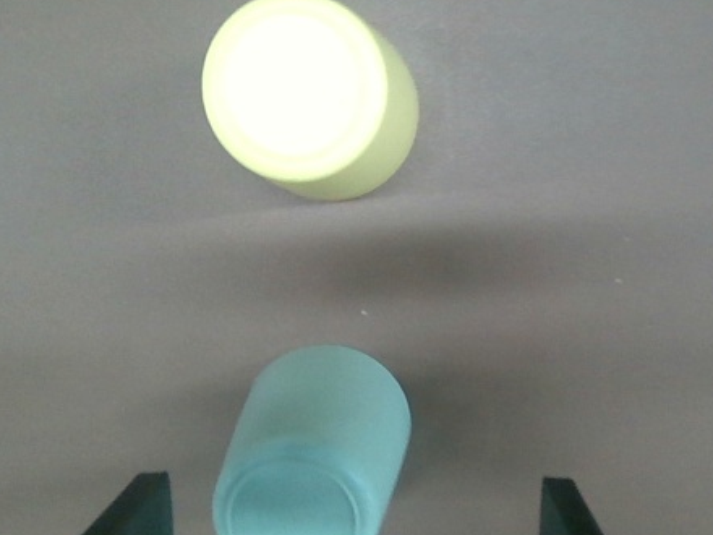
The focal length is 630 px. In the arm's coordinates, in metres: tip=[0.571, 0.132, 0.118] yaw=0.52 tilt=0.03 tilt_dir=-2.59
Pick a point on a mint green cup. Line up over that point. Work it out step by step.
Mint green cup: at (323, 432)
Spot straight below the gripper: (384, 369)
Gap right in the picture ~ -0.018 m
Gap up in the picture ~ -0.003 m
Picture right, in the arm's axes = (cos(yaw), sin(yaw)) = (cos(0.52), sin(0.52)) = (0.868, 0.497)
Picture up, in the arm's axes = (-sin(yaw), cos(yaw)) = (-0.497, 0.868)
Move = gap right * picture right + gap up * picture up = -0.018 * (0.868, 0.497) + (-0.003) * (-0.497, 0.868) = (-0.014, -0.012) m
Goal = tip + move = (0.571, 0.132) + (-0.014, -0.012) = (0.557, 0.120) m
Length of the move = sqrt((-0.014)**2 + (-0.012)**2) = 0.018 m
Lined up to begin with (within 0.02 m)? 0.018 < 0.02, so yes
